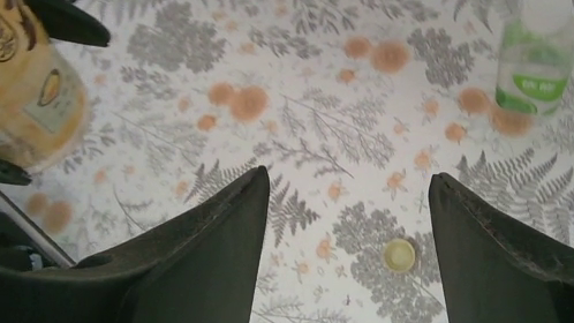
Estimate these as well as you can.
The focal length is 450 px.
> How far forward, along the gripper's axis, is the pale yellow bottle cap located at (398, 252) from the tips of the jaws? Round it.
0.10 m.
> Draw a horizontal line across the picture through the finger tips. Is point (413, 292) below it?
Yes.
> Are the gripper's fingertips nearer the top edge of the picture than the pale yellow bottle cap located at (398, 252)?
Yes.
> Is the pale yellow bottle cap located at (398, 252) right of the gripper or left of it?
Right.
